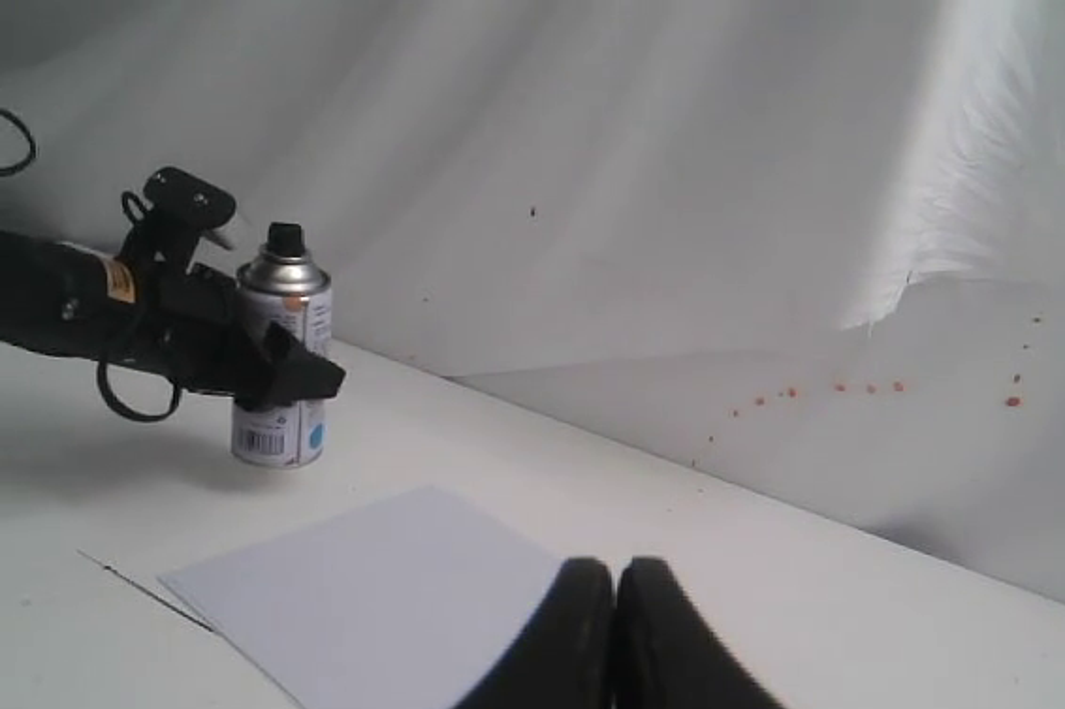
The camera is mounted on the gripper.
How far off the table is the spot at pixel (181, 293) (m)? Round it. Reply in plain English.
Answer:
It's 0.15 metres up.
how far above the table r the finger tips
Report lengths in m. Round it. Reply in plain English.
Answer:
I'd estimate 0.26 metres.
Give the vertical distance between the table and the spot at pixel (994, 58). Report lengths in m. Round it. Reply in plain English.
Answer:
It's 0.36 metres up.
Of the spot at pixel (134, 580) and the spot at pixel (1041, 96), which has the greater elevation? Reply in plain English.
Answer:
The spot at pixel (1041, 96) is higher.
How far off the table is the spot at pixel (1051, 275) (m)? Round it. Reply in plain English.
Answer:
It's 0.23 metres up.
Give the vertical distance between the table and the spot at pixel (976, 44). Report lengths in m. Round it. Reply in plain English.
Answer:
Its height is 0.36 metres.
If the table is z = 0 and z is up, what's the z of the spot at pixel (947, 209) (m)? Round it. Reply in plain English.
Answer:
It's 0.26 metres up.
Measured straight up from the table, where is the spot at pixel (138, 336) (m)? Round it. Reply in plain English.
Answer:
It's 0.13 metres up.
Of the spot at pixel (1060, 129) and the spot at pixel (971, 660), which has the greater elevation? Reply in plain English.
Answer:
It's the spot at pixel (1060, 129).
